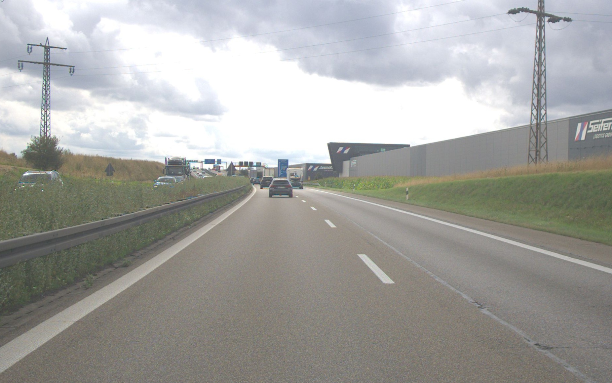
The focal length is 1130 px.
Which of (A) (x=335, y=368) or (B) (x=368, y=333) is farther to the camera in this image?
(B) (x=368, y=333)

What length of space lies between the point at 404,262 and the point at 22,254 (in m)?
8.56

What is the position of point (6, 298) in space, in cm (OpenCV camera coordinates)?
(-315, 112, 1190)

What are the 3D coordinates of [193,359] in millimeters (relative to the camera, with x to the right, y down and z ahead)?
(-948, 1399, 9519)

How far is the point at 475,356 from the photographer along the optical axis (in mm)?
9717

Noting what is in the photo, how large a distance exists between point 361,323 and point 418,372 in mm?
2801

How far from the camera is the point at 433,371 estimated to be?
8.86 metres

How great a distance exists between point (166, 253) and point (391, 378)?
555 inches

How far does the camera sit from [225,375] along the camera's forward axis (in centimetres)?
869

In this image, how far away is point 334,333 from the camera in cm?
1115

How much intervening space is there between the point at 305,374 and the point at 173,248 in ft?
49.5

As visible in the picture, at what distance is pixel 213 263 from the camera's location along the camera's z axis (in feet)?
63.7

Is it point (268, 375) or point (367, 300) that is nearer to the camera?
point (268, 375)

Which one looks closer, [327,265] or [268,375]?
[268,375]

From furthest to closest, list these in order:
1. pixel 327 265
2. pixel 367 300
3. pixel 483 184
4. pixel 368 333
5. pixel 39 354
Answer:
pixel 483 184 > pixel 327 265 > pixel 367 300 > pixel 368 333 > pixel 39 354

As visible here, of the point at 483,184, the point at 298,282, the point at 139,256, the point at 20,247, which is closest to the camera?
the point at 20,247

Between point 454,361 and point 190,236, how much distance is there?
63.1ft

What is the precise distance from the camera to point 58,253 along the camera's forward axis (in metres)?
14.6

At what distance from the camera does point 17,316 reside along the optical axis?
1140cm

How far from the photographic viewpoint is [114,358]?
9429mm

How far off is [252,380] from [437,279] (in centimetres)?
872

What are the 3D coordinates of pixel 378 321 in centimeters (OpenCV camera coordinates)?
(77, 137, 1199)

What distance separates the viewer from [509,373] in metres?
8.89
